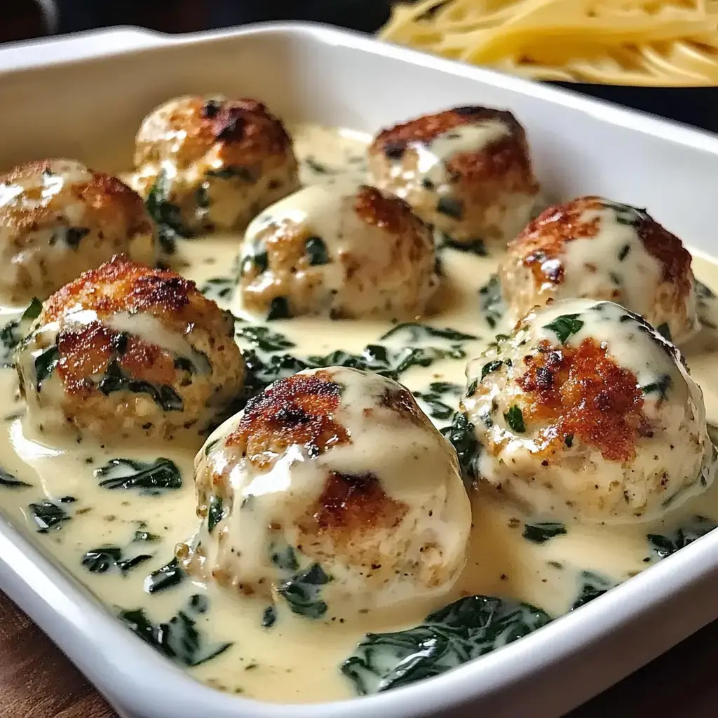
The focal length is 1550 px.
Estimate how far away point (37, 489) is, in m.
0.290
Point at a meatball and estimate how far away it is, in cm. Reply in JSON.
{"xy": [330, 496], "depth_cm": 25.5}
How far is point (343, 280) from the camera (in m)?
0.346
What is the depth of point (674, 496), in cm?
28.5
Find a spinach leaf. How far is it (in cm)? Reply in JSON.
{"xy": [440, 641], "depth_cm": 25.3}
